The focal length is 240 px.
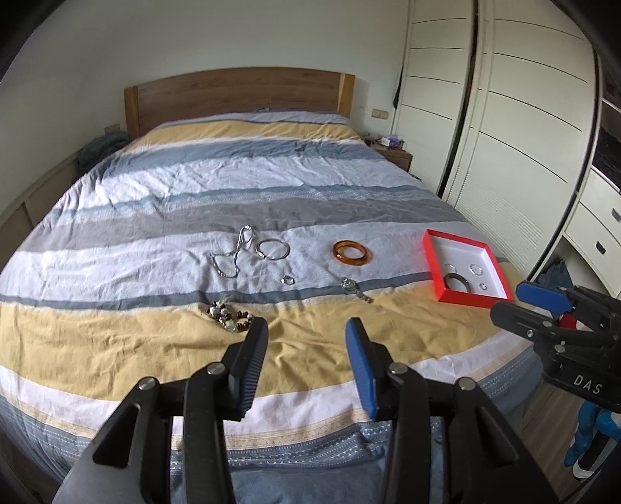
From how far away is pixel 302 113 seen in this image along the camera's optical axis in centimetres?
146.3

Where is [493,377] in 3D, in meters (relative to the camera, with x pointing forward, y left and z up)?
(0.277, -0.319, -0.200)

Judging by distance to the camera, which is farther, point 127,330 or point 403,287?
point 403,287

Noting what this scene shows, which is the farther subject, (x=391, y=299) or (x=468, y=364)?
(x=391, y=299)

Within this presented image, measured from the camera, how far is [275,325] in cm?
35.1

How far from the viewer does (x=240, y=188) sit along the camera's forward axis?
2.320 feet

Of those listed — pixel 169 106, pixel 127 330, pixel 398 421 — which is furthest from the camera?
pixel 169 106

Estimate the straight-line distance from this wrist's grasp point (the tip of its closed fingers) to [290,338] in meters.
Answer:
0.225

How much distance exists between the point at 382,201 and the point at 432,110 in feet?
4.522

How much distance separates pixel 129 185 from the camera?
0.702 metres

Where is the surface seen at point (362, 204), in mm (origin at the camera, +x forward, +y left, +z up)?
(670, -161, 164)

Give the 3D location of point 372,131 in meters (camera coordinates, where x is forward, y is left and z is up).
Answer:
(1.910, -0.596, 1.189)

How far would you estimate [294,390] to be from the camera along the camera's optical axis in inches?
10.83

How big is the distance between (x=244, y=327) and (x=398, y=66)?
2368mm

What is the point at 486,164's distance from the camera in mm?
1066

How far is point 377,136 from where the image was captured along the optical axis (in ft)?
6.398

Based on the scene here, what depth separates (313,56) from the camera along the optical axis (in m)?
1.344

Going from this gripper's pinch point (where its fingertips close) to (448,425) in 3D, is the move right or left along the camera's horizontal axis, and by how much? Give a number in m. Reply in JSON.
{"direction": "right", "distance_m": 0.047}

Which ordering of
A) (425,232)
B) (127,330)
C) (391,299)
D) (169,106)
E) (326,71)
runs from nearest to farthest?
(127,330)
(391,299)
(425,232)
(169,106)
(326,71)

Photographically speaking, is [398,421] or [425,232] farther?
[425,232]

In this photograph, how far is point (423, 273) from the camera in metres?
0.468

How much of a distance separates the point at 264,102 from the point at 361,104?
842mm

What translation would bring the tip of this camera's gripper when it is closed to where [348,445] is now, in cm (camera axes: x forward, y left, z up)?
(8.5, -4.9, -18.3)

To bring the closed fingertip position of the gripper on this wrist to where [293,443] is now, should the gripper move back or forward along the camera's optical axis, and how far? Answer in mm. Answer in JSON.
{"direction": "forward", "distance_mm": 81}

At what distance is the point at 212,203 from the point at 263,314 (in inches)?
15.83

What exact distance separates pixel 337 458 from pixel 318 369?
12.9 cm

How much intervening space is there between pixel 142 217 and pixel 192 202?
156 millimetres
